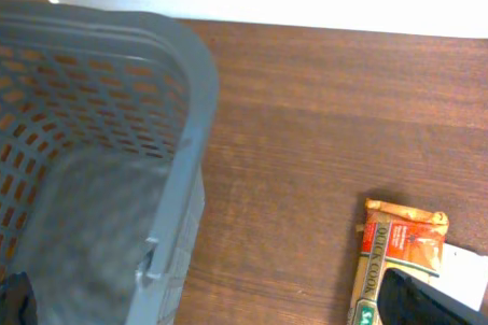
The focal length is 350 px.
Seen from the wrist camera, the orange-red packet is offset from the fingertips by 22.8 cm right.
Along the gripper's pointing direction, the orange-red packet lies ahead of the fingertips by 25.9 cm.
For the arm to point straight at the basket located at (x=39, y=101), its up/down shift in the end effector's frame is 3.8 cm down.
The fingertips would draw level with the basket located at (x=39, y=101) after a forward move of 32.5 cm.
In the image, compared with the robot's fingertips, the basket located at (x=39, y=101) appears higher.
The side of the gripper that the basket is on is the left.
